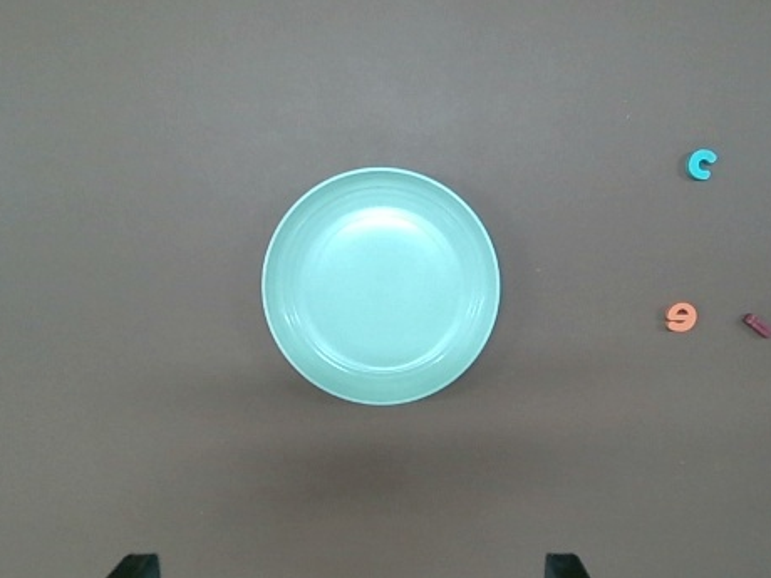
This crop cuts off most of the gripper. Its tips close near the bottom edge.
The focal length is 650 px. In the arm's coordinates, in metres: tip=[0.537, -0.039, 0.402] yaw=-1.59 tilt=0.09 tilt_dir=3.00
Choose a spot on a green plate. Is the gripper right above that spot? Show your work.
Green plate: pixel (381, 285)
Spot straight below the gripper: (388, 313)
Error right in the picture ≈ -0.005 m
Error up in the picture ≈ 0.024 m
Picture right, in the arm's axes = (cos(yaw), sin(yaw)) = (cos(-1.59), sin(-1.59)) = (-0.019, -1.000)
Picture up, in the arm's axes = (-sin(yaw), cos(yaw)) = (1.000, -0.019)
Move = error right × picture right + error up × picture up = -0.005 × (-0.019, -1.000) + 0.024 × (1.000, -0.019) = (0.024, 0.005) m
Goal = tip + move = (0.537, -0.039) + (0.024, 0.005) = (0.561, -0.034) m
Length of the move = √(0.024² + 0.005²) = 0.025 m
Lined up (within 0.02 m)? 0.025 ≥ 0.02, so no
